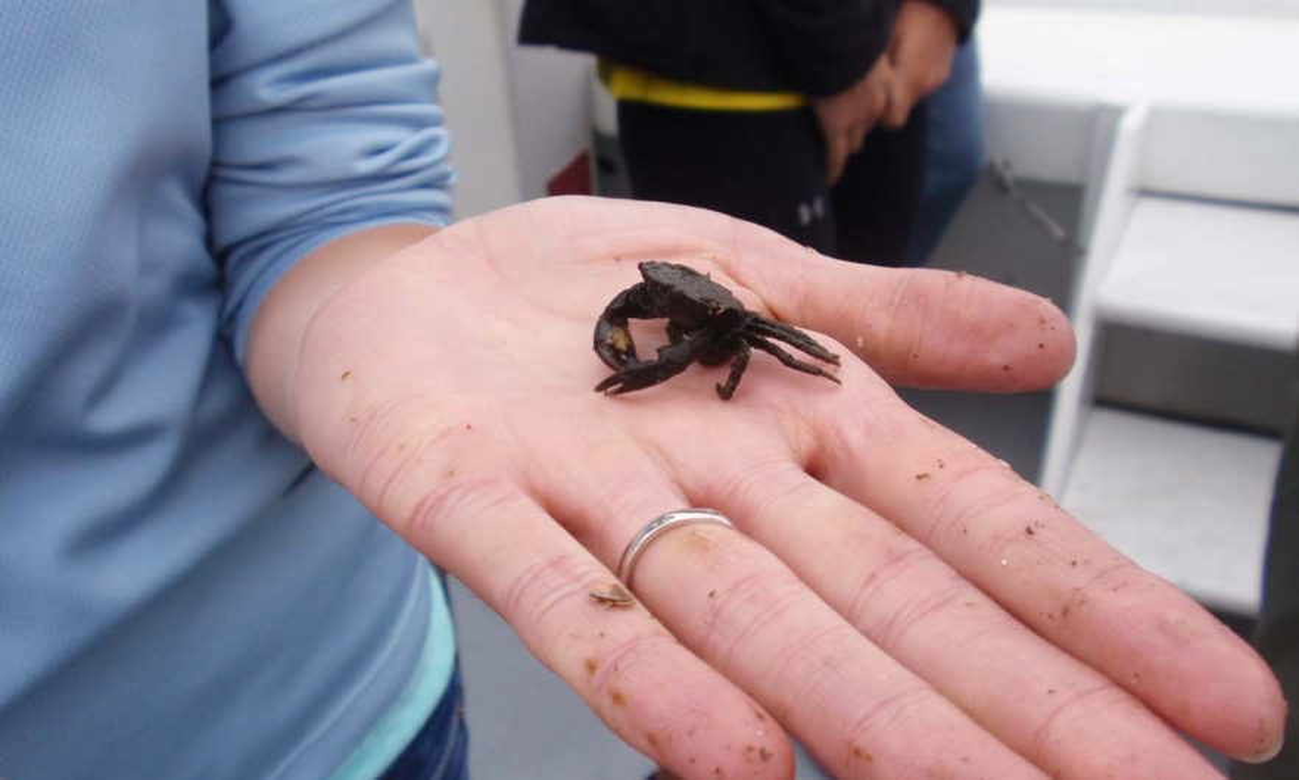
the small dark crab longest visible dimension: 4.5 centimetres
depth reading for the silver ring: 21.6 centimetres
Euclidean the small dark crab at 692,333–the silver ring at 663,529: 6.6 centimetres
